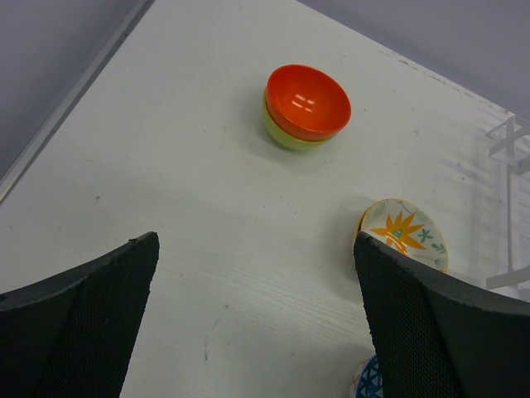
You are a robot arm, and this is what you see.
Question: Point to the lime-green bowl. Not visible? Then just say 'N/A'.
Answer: column 282, row 138

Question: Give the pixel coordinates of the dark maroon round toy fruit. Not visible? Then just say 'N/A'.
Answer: N/A

